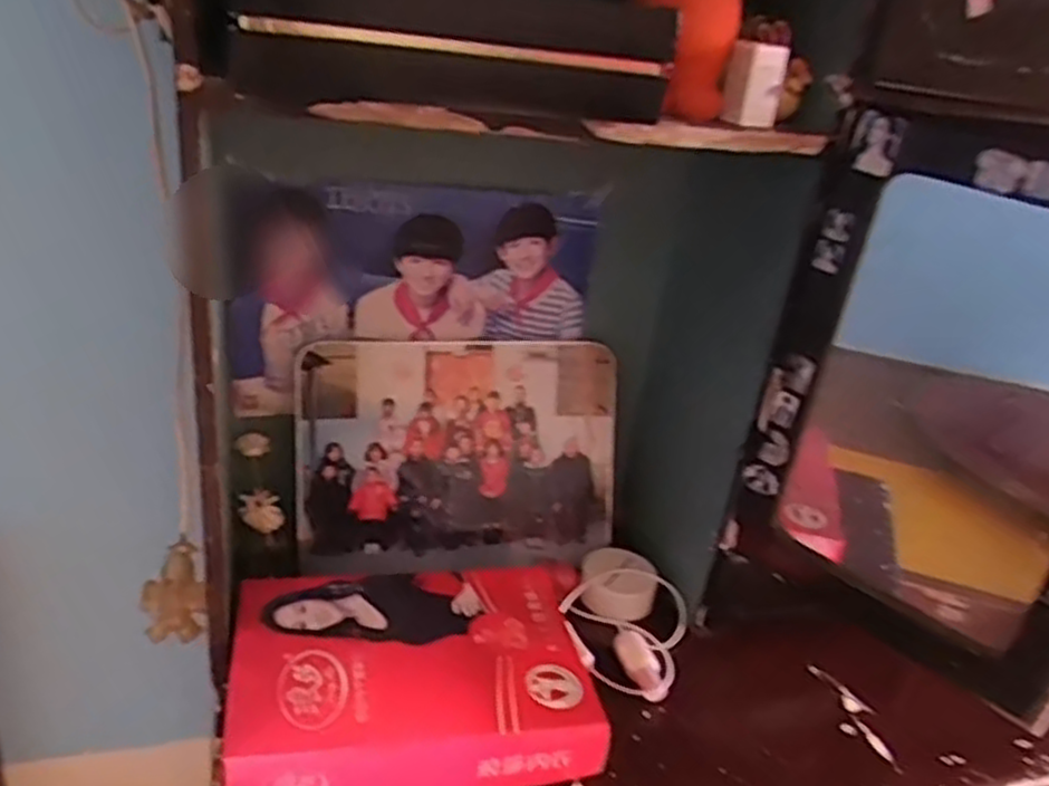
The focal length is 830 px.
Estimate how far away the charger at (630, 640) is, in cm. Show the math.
Endpoints: (624, 549), (624, 693)
True size: about 17.4 cm
Size in pixels = 693 - 549 = 144 px
Depth = focal length * true size / size in pixels = 830 * 17.4 / 144 = 100.3 cm
